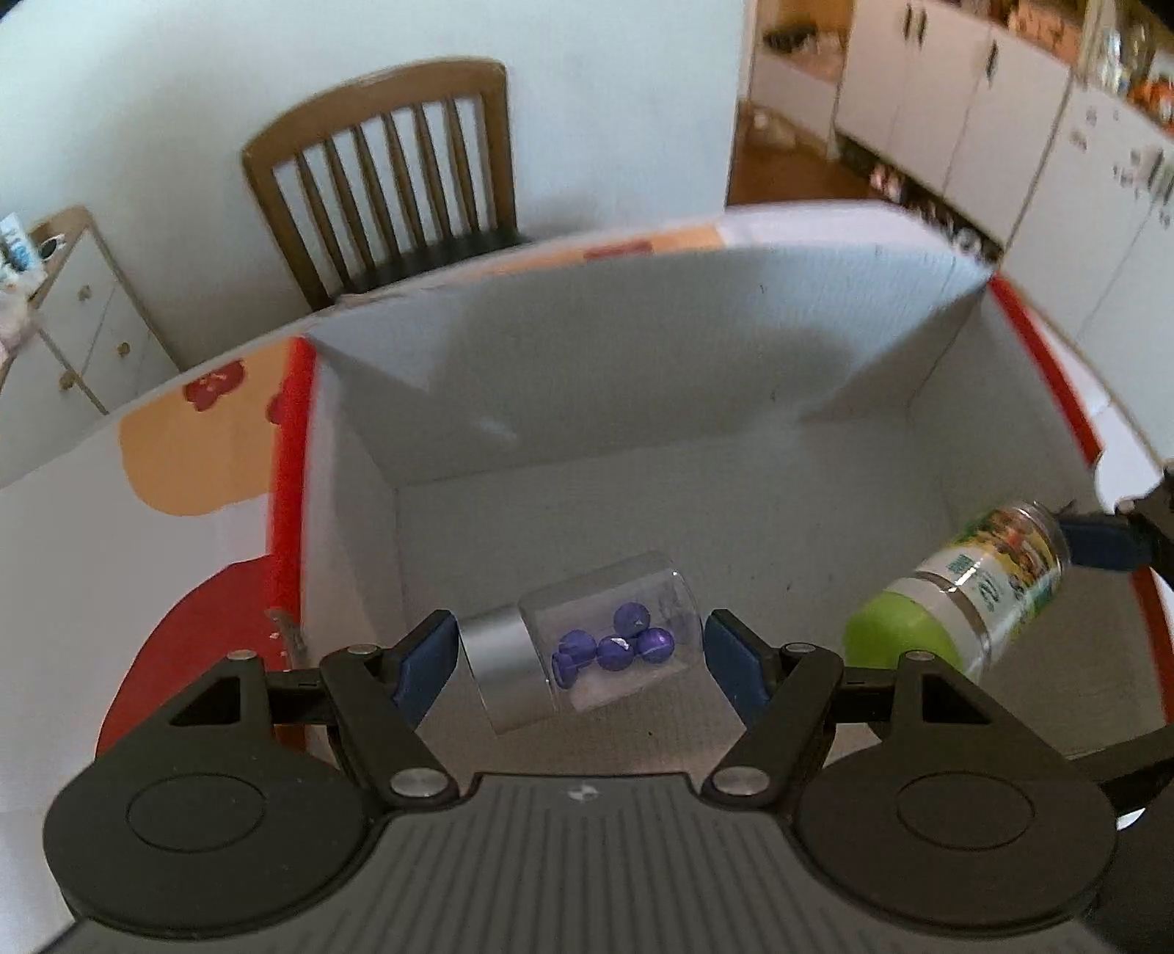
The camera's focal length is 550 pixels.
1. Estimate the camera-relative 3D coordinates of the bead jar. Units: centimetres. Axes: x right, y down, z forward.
0.0, 4.1, 14.0
